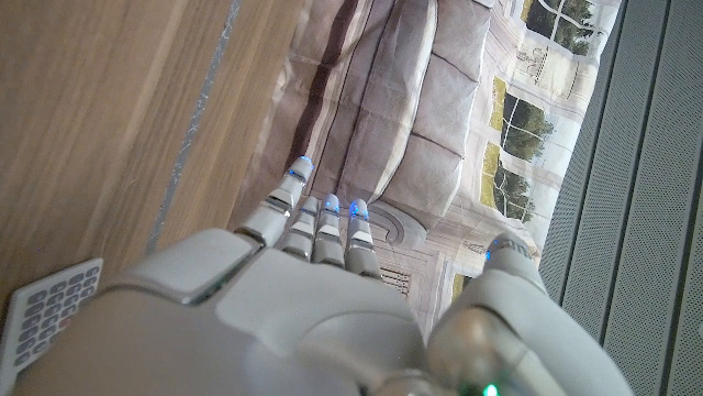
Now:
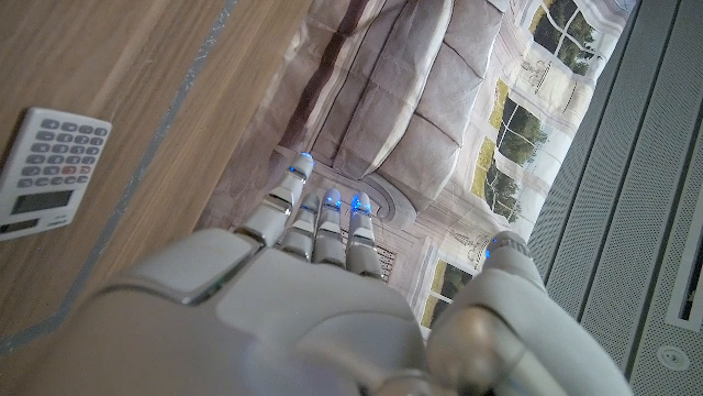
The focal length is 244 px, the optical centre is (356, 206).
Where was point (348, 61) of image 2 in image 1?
[337, 91]
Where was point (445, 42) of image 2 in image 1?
[433, 53]
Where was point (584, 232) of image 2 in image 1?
[605, 209]
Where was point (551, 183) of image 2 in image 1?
[563, 176]
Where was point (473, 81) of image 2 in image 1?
[469, 87]
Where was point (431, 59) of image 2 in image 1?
[421, 74]
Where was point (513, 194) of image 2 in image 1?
[524, 192]
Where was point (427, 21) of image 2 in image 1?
[412, 35]
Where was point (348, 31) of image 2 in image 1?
[332, 61]
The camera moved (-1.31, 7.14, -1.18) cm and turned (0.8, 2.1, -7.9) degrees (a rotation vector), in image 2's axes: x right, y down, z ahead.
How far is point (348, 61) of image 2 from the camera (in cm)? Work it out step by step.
Match in image 1: (337, 91)
Lens distortion: small, but non-square pixels can throw off triangulation
Estimated depth ≈ 54.5 cm
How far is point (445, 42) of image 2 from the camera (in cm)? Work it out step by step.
Match in image 1: (433, 53)
Lens distortion: small, but non-square pixels can throw off triangulation
Estimated depth ≈ 58.4 cm
